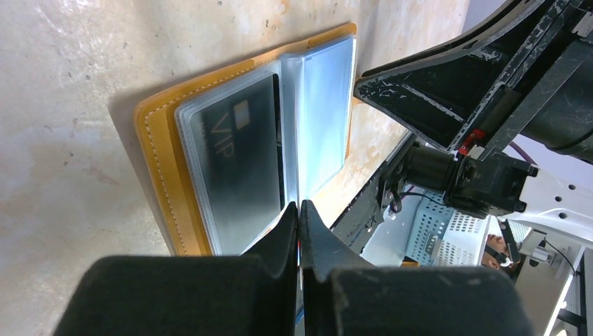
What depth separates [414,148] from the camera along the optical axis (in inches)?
17.40

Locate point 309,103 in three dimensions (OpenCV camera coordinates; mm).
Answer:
(4, -36, 169)

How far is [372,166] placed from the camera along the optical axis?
354 mm

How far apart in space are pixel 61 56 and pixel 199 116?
0.042m

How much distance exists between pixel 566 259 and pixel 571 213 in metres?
0.677

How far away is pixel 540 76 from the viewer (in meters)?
0.159

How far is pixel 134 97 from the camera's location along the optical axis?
0.323ft

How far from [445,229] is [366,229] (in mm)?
453

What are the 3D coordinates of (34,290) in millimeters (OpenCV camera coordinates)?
(-82, 38, 92)

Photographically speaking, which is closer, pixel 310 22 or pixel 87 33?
pixel 87 33

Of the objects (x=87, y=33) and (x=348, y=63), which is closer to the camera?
(x=87, y=33)

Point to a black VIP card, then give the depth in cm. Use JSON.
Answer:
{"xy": [240, 161], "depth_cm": 13.8}

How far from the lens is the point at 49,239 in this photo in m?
0.091

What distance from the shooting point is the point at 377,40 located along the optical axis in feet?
0.806

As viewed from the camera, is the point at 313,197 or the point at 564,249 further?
the point at 564,249

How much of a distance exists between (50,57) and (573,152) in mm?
252

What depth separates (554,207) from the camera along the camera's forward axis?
354 millimetres

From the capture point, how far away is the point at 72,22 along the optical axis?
0.078m
